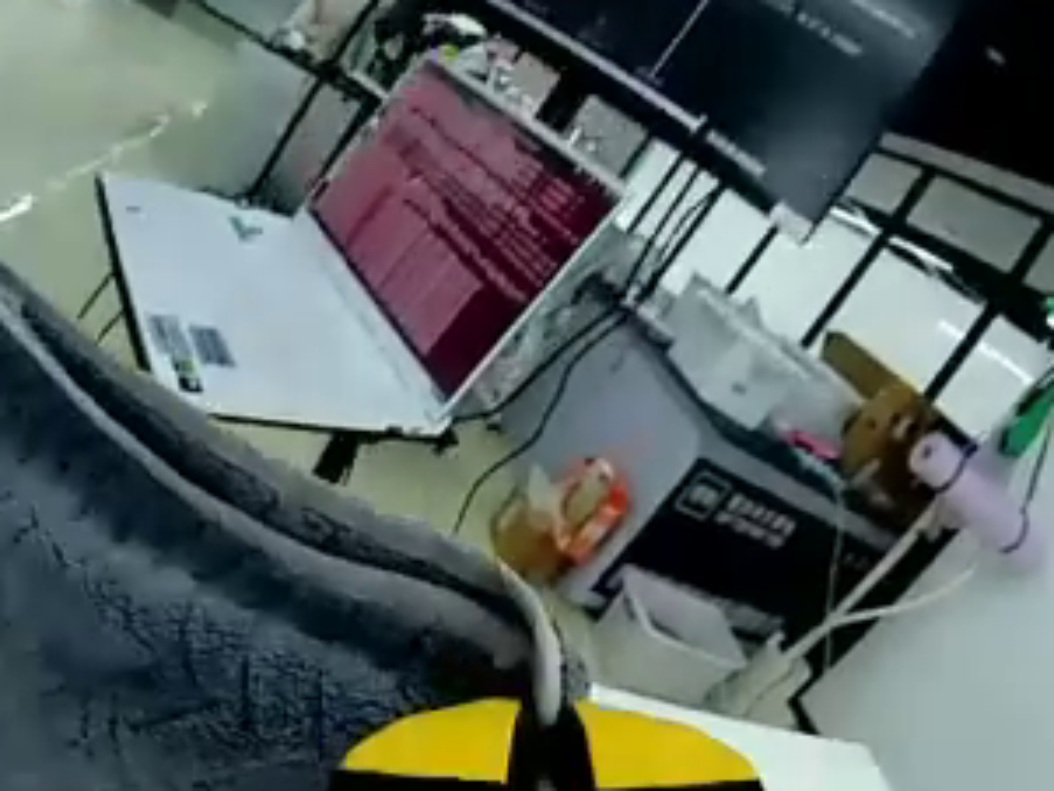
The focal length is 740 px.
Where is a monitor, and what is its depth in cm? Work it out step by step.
Location: (453, 211)
Edges: (383, 306), (528, 121)
Apparent size = sqrt((528 - 383)^2 + (306 - 121)^2) = 235 px
Actual size: about 21.1 cm
Depth = focal length * actual size / apparent size = 740 * 21.1 / 235 = 66.4 cm
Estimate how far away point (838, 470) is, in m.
2.312
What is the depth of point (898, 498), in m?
2.287
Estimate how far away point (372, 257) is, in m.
0.689
